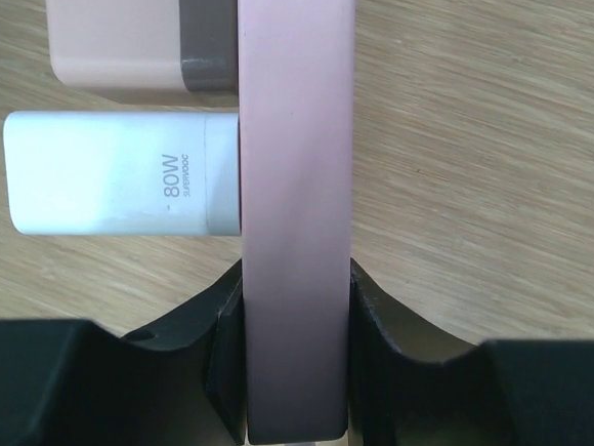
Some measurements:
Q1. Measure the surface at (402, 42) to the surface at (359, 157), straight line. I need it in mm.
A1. Approx. 80mm.

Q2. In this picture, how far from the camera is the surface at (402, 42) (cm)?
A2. Approx. 26cm.

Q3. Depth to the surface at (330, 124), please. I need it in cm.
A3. Approx. 9cm.

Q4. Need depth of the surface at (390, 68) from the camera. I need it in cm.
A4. Approx. 26cm.

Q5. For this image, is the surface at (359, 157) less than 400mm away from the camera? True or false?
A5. True.

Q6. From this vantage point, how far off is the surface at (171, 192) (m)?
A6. Approx. 0.09m.

